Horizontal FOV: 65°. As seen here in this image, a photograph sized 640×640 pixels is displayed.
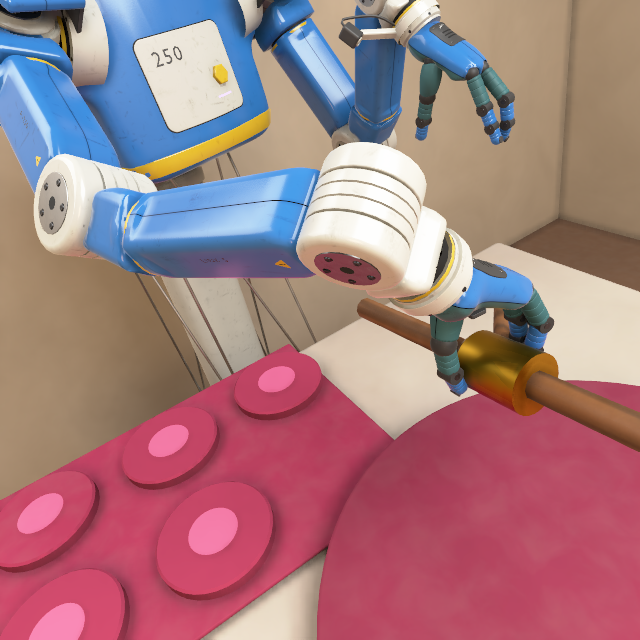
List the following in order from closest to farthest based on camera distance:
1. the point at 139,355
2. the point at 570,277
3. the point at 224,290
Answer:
the point at 570,277
the point at 224,290
the point at 139,355

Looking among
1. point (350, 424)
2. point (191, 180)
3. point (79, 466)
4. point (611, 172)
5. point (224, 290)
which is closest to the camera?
point (350, 424)

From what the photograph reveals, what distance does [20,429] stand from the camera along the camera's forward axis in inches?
61.15

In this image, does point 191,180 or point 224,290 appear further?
point 224,290

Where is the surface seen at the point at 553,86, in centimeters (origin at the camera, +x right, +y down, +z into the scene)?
(102.5, -102.5, 218.1)

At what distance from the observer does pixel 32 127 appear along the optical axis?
516 millimetres

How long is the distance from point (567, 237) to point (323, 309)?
130.6cm

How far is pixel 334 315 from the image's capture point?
2.045m

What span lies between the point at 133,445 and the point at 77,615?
0.858 ft

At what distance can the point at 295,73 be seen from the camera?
907 millimetres

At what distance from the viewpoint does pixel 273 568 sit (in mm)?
600

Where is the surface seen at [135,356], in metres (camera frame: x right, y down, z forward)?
(-0.616, 0.122, 1.657)

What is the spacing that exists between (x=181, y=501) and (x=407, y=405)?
365 millimetres

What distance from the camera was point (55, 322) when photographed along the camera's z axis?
4.857 feet

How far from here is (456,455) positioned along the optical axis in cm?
63.1

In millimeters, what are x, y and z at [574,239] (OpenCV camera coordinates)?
(1221, -386, 2383)

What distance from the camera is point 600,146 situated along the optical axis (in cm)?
222.0

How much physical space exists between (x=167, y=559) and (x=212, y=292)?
25.37 inches

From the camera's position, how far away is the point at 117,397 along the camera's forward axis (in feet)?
5.520

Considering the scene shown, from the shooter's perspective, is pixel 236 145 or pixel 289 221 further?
pixel 236 145

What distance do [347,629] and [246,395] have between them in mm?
421

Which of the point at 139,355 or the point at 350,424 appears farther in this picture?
the point at 139,355

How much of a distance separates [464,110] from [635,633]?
75.37 inches
